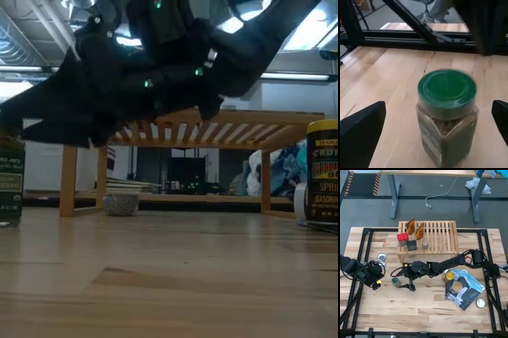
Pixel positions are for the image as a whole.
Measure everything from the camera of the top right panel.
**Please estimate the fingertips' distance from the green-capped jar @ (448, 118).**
approx 0.9cm

